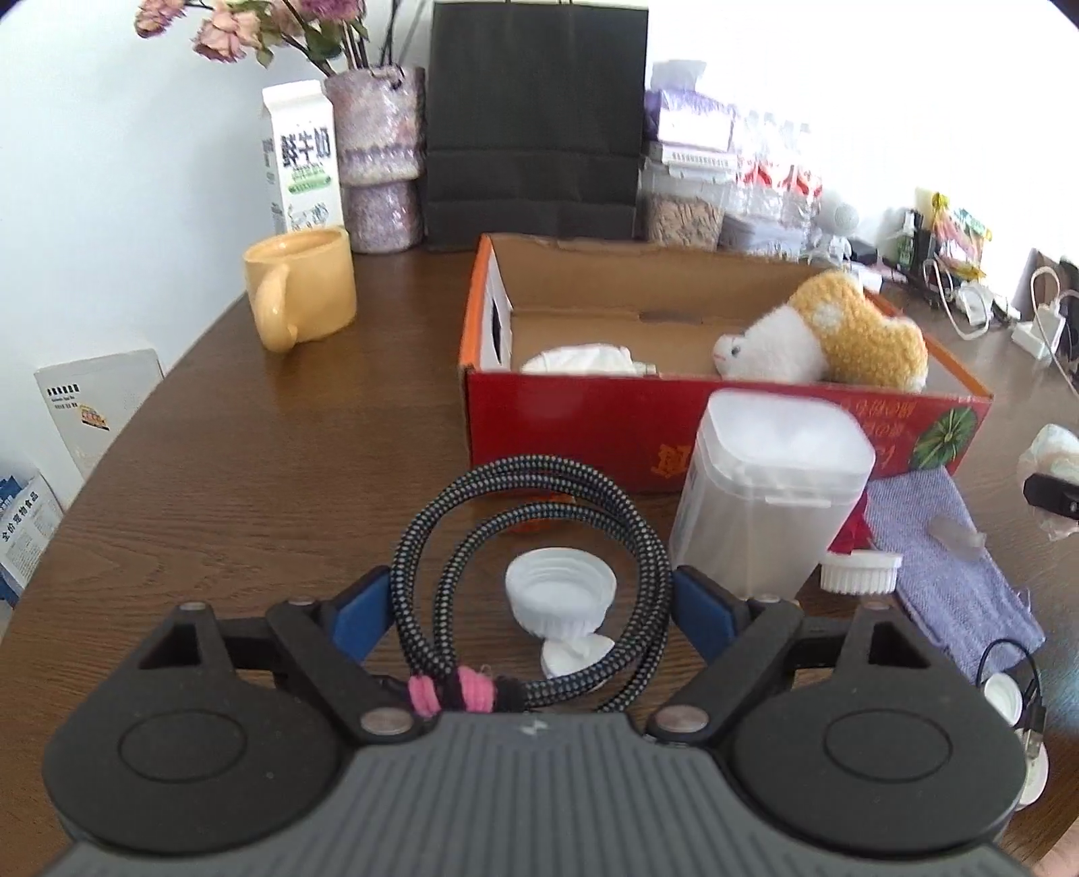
Q1. If the yellow mug and the white cap seen at [560, 591] swapped places, would the yellow mug end up closer to the camera than it is now?
A1. yes

Q2. Suppose someone exchanges the positions of the white cap seen at [560, 591] and the yellow mug; where would the yellow mug sit relative to the white cap seen at [560, 591] in the photo, left or right?
A2. right

Q3. Would the yellow mug need a longer hook than the white cap seen at [560, 591] to pull it in to the camera?
A3. yes

Q4. Suppose another picture is butted against this photo's right edge. Is the yellow mug nearer that shared border than the opposite edge?
A4. no

